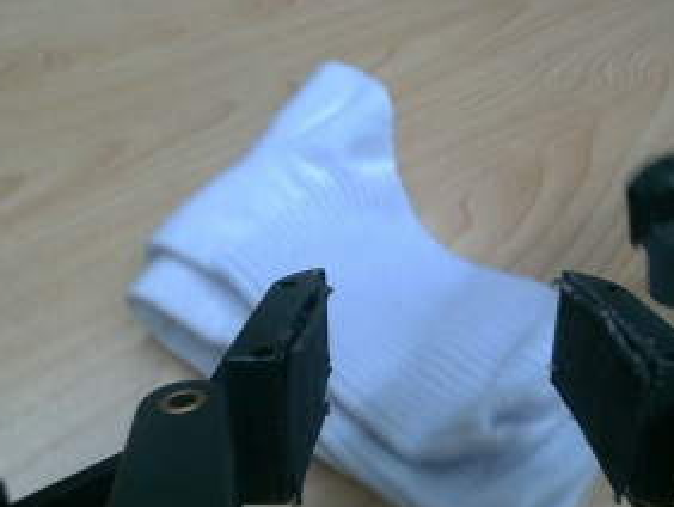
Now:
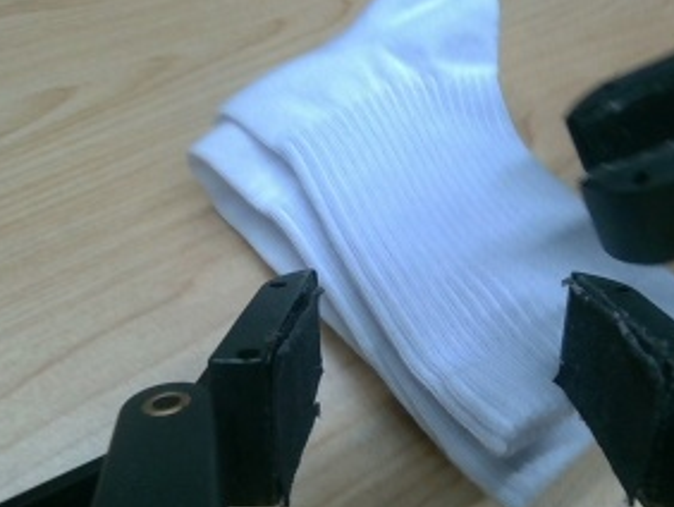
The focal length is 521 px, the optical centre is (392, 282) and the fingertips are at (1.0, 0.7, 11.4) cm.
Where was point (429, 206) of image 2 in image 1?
[365, 303]
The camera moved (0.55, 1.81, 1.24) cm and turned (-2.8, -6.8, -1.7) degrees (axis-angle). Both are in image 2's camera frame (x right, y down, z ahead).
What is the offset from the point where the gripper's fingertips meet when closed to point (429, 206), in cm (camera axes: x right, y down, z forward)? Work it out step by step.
Same point in image 1: (365, 303)
Lens distortion: small
Without the rotation = (365, 303) rotated by (2.8, 6.8, 1.7) degrees = (427, 278)
Parallax in y = 278 - 206 = 72 px
Pixels from centre = 278 - 282 = -4 px
Depth = (focal length * move down - pixels from centre * move ahead) / parallax = (521 * 1.81 - (-4) * 1.24) / 72 = (943.01 - (-4.96)) / 72 = 947.97 / 72 = 13.2 cm
Right of the camera = (x - centre x) * depth / focal length = (429 - 392) * 13.2 / 521 = 0.9 cm
Down from the camera = (y - centre y) * depth / focal length = (206 - 282) * 13.2 / 521 = -1.9 cm
From the fingertips = (right, down, depth) - fingertips = (0.9, -1.9, 13.2) - (1.0, 0.7, 11.4) = (-0.1, -2.6, 1.8) cm
Between the fingers? no
